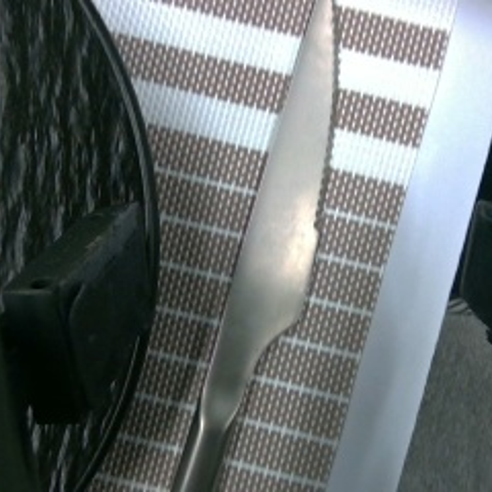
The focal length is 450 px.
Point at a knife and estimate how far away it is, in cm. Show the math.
Position in the image: (281, 247)
Edges: (243, 243), (312, 263)
Size in the image = √((312 − 243)² + (263 − 243)²) = 72 px
Real size ≈ 2.0 cm
Depth = focal length × real size / size in the image = 450 × 2.0 / 72 = 12.5 cm
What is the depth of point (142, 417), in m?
0.129
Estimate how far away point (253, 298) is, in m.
0.127
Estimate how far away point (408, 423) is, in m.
0.130
